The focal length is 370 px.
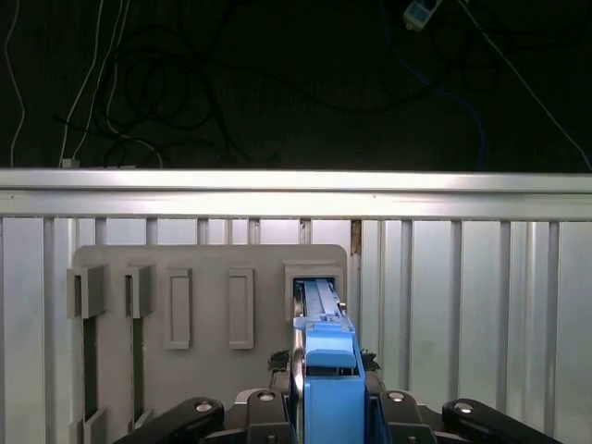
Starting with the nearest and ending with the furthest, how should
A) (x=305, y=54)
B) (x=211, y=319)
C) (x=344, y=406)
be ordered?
(x=344, y=406)
(x=211, y=319)
(x=305, y=54)

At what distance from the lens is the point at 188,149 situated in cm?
109.9

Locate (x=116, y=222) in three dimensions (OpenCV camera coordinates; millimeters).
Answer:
(-140, -3, 283)

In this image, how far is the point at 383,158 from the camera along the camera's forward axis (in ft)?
3.66

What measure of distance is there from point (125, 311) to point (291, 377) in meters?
0.17

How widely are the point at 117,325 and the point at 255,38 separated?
1037mm

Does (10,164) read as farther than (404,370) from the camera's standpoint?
Yes

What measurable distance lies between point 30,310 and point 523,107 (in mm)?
1315

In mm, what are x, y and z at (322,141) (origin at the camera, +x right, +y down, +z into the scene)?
(80, -255, 1106)

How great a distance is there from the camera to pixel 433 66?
110.9cm

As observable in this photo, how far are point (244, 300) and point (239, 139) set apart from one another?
35.37 inches

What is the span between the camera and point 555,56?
1120 mm

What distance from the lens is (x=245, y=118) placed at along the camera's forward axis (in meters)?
1.10

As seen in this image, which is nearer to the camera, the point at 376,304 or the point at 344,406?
the point at 344,406

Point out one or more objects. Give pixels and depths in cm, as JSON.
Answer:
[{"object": "pale grey plastic holder plate", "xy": [208, 268], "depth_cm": 27.6}, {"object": "ribbed silver metal table", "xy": [462, 306], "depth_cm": 29.1}, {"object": "disk", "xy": [332, 371], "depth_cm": 12.9}]

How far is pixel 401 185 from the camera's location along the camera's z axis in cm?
28.6

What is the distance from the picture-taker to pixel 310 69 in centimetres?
109.8

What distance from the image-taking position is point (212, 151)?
1099 millimetres
